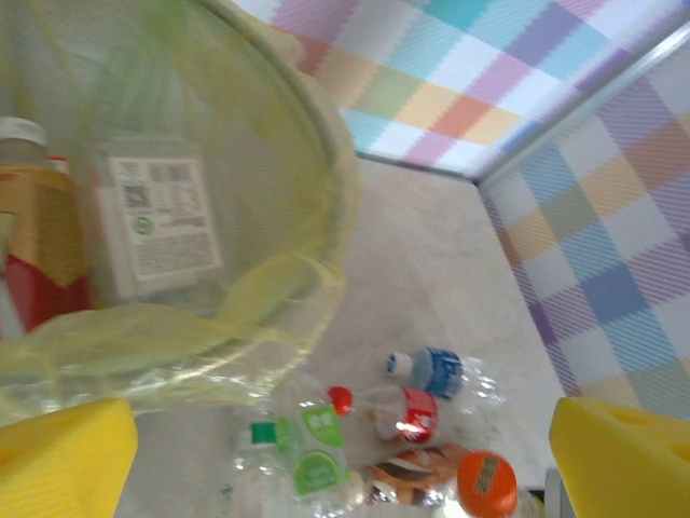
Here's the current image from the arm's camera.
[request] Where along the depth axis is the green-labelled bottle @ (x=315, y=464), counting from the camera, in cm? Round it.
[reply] ~40 cm
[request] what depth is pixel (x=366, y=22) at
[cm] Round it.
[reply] ~53 cm
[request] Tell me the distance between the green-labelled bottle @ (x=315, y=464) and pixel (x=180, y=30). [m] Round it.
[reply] ~0.37 m
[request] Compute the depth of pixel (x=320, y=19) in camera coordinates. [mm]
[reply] ~515 mm
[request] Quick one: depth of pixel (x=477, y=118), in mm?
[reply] ~774 mm
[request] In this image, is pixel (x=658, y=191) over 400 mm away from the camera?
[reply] yes
